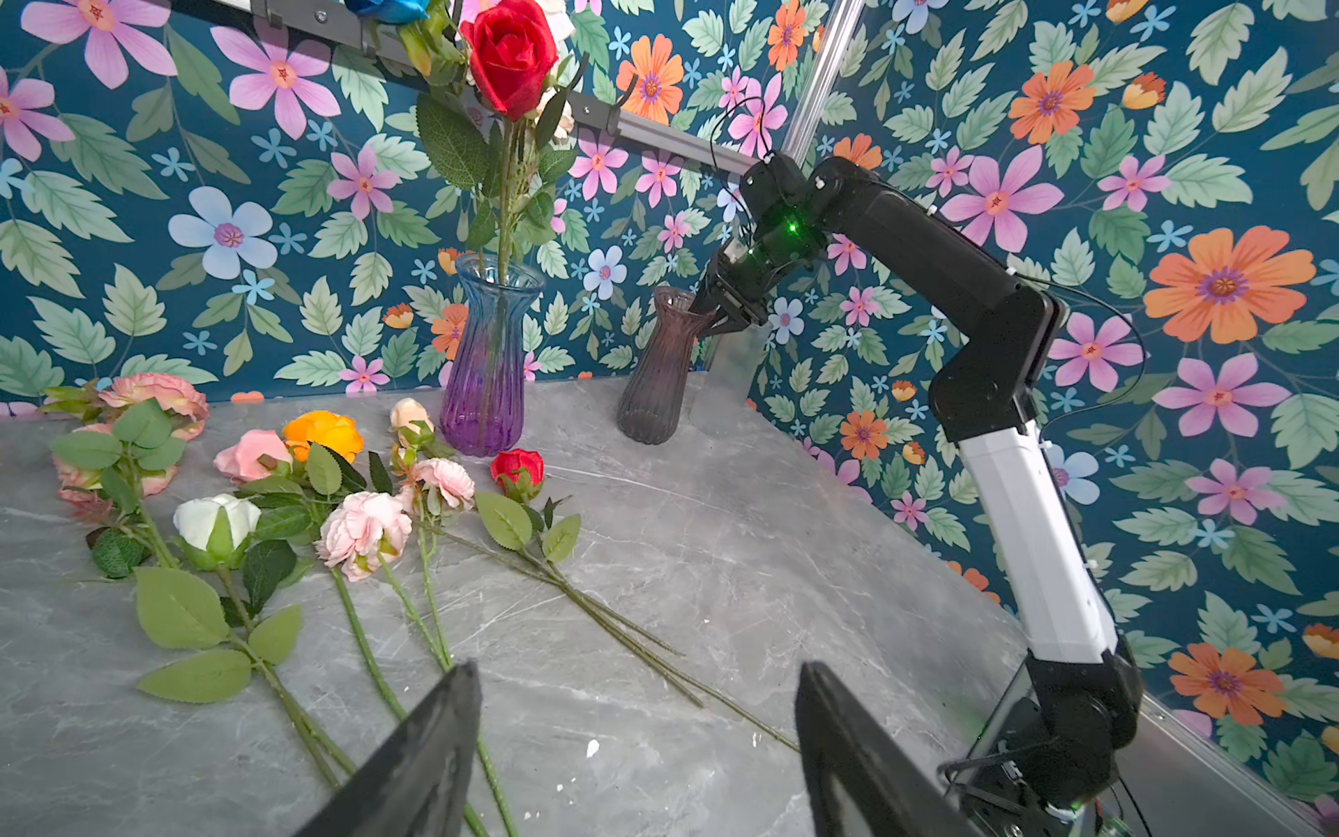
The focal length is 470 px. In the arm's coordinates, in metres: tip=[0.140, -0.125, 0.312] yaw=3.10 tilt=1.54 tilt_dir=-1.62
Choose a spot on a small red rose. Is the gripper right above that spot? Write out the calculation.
Small red rose: pixel (513, 50)
Where the gripper would land: below the picture
Gap right in the picture ≈ -0.108 m
Gap up in the picture ≈ 0.288 m
Picture right, in the arm's axes = (cos(yaw), sin(yaw)) = (cos(3.10), sin(3.10)) = (-0.999, 0.042)
Picture up, in the arm's axes = (-sin(yaw), cos(yaw)) = (-0.042, -0.999)
Move = gap right × picture right + gap up × picture up = -0.108 × (-0.999, 0.042) + 0.288 × (-0.042, -0.999) = (0.096, -0.292) m
New position = tip + move = (0.140, -0.125) + (0.096, -0.292) = (0.236, -0.417) m
Distance to move = √(0.096² + (-0.292)²) = 0.307 m
Lined up (within 0.02 m)? 0.307 ≥ 0.02, so no
